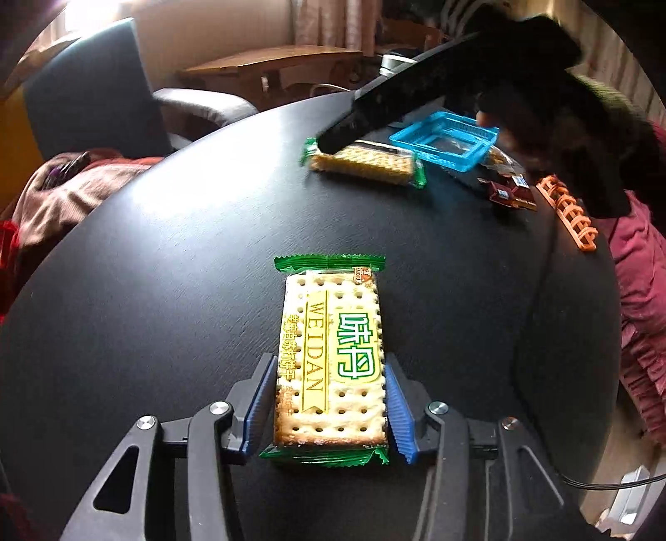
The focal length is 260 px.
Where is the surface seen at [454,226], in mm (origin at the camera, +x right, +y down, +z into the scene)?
(103, -52, 185)

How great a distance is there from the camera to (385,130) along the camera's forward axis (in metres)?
0.27

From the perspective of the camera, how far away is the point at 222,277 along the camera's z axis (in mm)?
152

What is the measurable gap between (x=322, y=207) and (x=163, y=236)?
0.13m

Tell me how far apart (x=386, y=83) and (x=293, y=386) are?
0.14 meters

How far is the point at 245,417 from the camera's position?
0.07 metres

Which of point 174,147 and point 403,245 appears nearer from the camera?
point 403,245

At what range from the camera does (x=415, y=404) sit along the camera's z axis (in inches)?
3.09

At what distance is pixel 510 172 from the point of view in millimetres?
231

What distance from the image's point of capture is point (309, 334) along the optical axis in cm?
11.7

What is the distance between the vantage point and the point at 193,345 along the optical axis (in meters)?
0.13

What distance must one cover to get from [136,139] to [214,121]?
386mm

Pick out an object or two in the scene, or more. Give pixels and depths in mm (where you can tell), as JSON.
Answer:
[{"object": "low wooden table", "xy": [274, 62]}, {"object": "blue basket", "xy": [445, 141], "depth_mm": 240}, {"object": "WEIDAN cracker pack", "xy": [333, 354], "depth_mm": 110}, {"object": "round black table", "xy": [166, 258], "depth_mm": 158}]

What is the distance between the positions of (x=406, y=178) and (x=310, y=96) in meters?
0.71

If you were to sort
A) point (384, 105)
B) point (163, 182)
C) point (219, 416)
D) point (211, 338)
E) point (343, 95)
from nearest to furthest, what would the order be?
point (219, 416), point (384, 105), point (211, 338), point (163, 182), point (343, 95)

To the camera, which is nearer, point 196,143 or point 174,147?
point 196,143

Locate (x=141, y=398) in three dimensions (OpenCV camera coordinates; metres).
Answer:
(-0.108, 0.063, 0.110)

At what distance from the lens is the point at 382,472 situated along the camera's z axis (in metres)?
0.10
